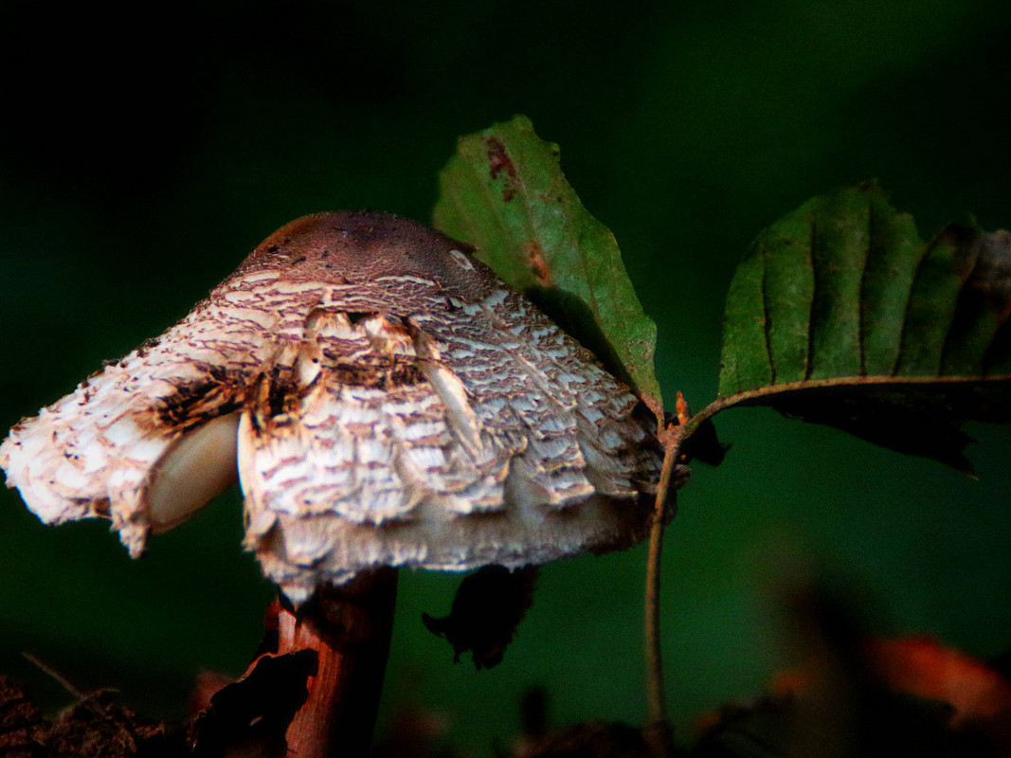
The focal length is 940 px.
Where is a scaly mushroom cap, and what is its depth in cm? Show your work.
Pixel: (355, 415)
Opposite edges: (24, 420), (650, 420)
Size in pixels = 650 − 24 = 626 px
Physical size ≈ 7.7 cm
Depth = focal length × physical size ÷ size in pixels = 940 × 7.7 ÷ 626 = 11.6 cm
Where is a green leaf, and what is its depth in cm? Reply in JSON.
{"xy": [937, 335], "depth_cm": 11.9}
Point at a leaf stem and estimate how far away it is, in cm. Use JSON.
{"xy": [654, 642], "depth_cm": 11.0}
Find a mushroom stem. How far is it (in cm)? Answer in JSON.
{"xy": [339, 670], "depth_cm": 13.7}
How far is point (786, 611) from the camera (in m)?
0.088
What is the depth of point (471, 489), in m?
0.106
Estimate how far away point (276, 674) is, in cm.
12.3
